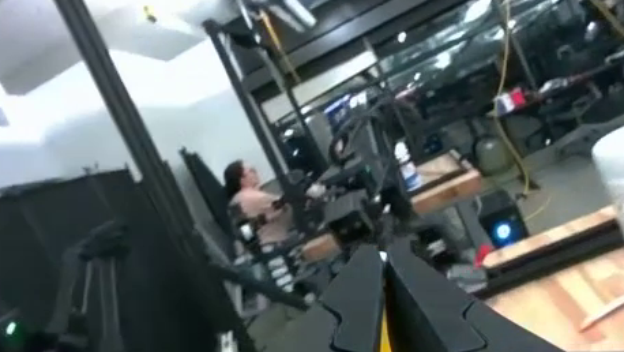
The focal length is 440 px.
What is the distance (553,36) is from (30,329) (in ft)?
15.430

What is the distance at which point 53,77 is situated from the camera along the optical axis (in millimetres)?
3919

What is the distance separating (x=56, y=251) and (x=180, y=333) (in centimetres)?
111.7

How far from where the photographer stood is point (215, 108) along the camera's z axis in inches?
173.40

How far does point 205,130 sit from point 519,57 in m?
3.157

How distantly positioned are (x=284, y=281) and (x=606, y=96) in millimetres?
3594

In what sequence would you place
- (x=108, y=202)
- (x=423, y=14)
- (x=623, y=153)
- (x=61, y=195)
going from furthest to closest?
(x=423, y=14), (x=108, y=202), (x=61, y=195), (x=623, y=153)

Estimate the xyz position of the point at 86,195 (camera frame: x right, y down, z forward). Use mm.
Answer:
(-1577, 142, 3240)

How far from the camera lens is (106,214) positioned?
3312mm

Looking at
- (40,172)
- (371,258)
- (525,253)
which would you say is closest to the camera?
(371,258)

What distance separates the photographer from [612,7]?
4.043 m

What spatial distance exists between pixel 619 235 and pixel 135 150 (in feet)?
2.617

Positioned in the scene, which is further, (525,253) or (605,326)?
(525,253)

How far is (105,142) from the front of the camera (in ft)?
12.654

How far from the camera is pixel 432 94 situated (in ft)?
14.687

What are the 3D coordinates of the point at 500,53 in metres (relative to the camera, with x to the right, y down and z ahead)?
(1.874, -1.208, 4.286)

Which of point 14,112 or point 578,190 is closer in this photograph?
point 578,190

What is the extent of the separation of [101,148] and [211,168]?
0.999 metres

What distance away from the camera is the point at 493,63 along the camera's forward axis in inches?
169.37

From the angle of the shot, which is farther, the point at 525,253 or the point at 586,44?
the point at 586,44

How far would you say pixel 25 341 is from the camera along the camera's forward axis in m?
0.724

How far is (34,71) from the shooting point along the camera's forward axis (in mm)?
3866

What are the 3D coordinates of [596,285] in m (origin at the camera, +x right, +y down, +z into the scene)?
(0.391, 0.150, 0.571)
